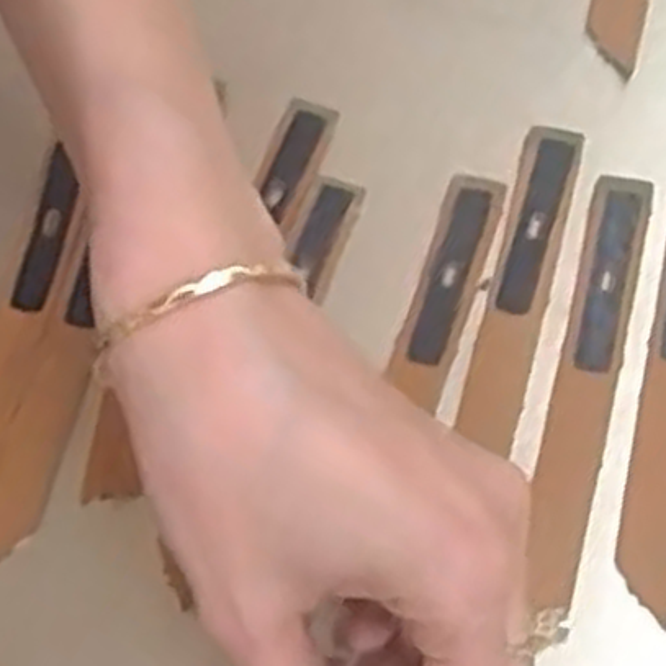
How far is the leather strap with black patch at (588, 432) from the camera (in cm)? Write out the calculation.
Edge pixels: (630, 179), (534, 643)
Physical size ≈ 12.9 cm
Size in the image = √((630 − 534)² + (643 − 179)²) = 474 px
Focal length ≈ 1250 px
Depth = focal length × physical size ÷ size in the image = 1250 × 12.9 ÷ 474 = 34.0 cm
